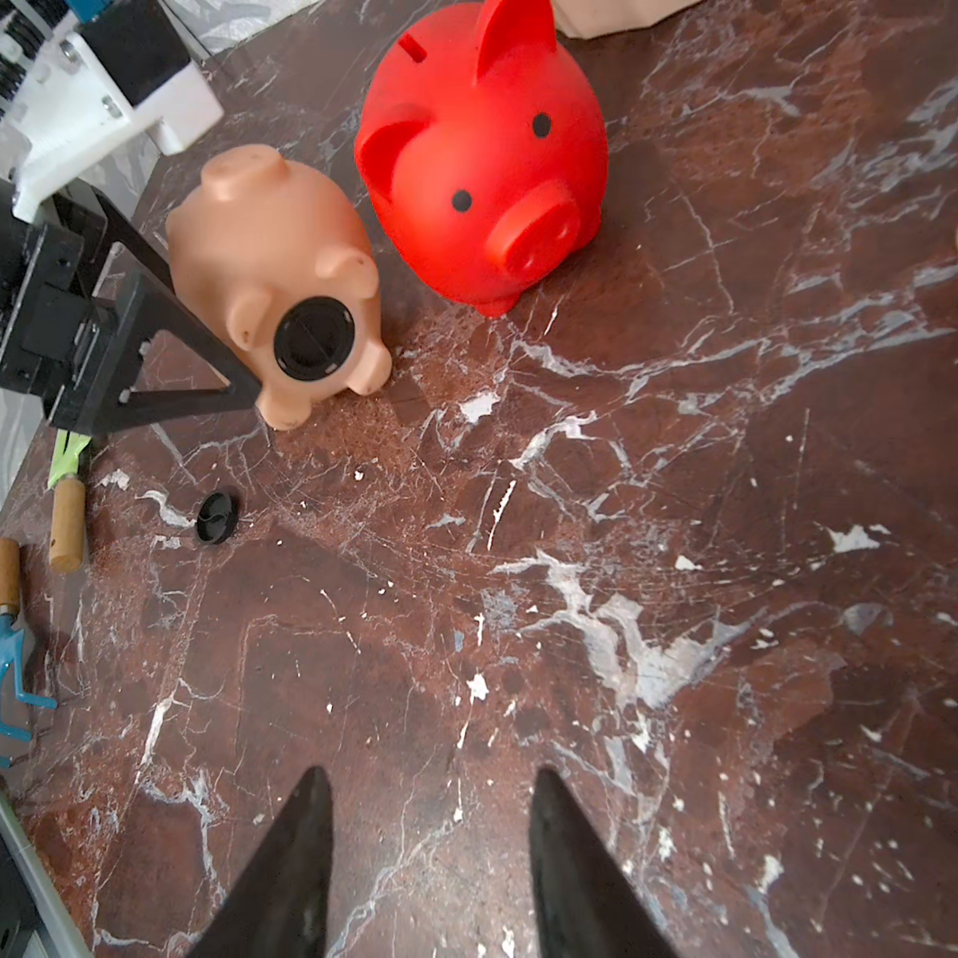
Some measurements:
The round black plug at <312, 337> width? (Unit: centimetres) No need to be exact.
4
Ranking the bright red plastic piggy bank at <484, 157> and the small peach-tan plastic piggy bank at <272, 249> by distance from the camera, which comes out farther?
small peach-tan plastic piggy bank
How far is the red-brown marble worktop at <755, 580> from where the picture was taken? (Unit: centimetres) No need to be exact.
19
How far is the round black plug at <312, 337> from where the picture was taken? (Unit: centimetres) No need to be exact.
28
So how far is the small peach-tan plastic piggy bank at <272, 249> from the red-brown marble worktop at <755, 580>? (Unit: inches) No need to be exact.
9
